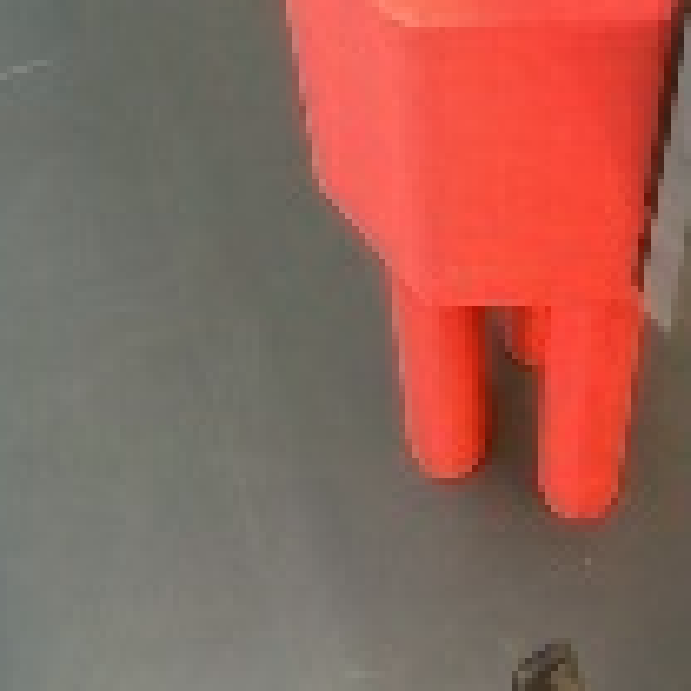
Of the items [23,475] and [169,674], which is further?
[23,475]

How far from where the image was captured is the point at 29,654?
199 mm

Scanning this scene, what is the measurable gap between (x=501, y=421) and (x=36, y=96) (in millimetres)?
132

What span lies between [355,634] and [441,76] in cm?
9.5

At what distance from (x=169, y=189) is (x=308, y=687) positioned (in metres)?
0.097

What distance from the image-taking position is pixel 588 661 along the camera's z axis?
0.595ft

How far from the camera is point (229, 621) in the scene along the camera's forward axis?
196 mm

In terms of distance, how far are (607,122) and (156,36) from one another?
0.549 feet

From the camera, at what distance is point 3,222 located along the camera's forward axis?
24.6cm

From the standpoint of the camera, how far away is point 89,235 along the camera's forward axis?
0.788 ft

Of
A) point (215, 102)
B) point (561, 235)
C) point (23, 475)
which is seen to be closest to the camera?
point (561, 235)

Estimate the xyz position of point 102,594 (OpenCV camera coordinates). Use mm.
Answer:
(-45, 35, 202)

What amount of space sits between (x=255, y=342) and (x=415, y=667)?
0.064 meters

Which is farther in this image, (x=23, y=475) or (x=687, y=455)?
(x=23, y=475)

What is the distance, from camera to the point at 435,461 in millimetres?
197

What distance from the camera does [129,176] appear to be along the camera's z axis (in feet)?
0.809

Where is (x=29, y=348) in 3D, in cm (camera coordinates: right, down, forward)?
(-6.6, 0.0, 22.9)

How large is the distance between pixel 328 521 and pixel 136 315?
0.190ft

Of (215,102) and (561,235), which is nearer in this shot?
(561,235)

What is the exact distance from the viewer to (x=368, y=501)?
20.2cm

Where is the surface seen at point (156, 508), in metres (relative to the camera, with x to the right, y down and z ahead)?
(-0.036, 0.024, 0.208)

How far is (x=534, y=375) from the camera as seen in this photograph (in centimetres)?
20.8

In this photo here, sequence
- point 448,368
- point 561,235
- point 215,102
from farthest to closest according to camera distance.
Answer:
point 215,102 → point 448,368 → point 561,235
